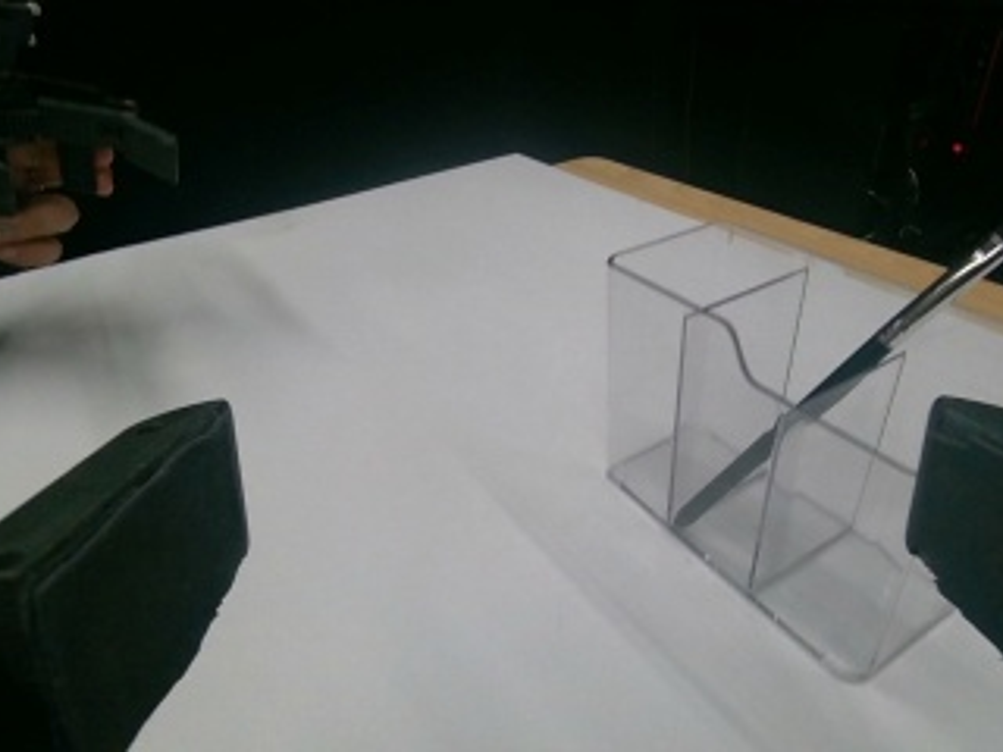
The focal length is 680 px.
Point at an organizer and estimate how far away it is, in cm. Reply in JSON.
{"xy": [766, 318], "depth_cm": 24.1}
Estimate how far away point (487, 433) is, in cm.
33.1
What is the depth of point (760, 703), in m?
0.21
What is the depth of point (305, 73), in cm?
94.0
